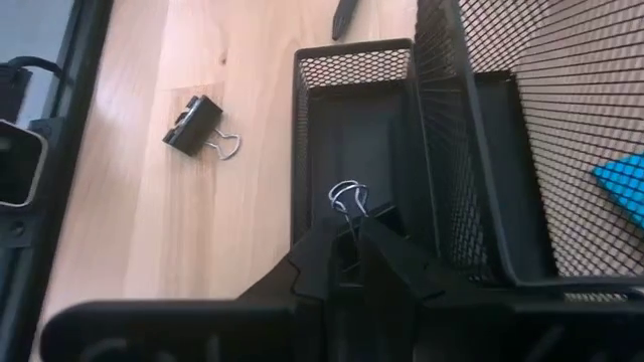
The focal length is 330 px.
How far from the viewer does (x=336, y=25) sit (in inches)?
7.53

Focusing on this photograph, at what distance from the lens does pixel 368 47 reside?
0.509ft

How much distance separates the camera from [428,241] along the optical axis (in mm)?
128

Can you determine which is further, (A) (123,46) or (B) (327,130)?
(A) (123,46)

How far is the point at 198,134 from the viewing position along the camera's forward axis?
18.2cm

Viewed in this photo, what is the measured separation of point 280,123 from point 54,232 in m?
0.14

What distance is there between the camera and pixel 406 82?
171 mm

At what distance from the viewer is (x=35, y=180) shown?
0.18m

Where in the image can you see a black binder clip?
(349, 205)

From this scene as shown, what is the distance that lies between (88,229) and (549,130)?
9.71 inches

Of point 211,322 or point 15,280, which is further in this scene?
point 15,280

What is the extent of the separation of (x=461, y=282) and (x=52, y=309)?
20.3 cm

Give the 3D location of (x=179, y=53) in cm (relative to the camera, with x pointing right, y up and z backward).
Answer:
(-9.2, 8.3, -20.8)

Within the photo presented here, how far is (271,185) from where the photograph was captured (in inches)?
6.70

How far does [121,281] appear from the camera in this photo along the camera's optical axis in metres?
0.17

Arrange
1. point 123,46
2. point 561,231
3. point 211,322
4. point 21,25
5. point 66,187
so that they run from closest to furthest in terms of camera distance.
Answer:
point 211,322, point 561,231, point 66,187, point 123,46, point 21,25

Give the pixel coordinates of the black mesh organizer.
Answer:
(473, 151)

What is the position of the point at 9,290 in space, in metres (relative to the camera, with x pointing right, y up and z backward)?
(-0.163, -0.056, -0.168)

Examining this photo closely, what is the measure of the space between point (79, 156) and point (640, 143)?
295 millimetres
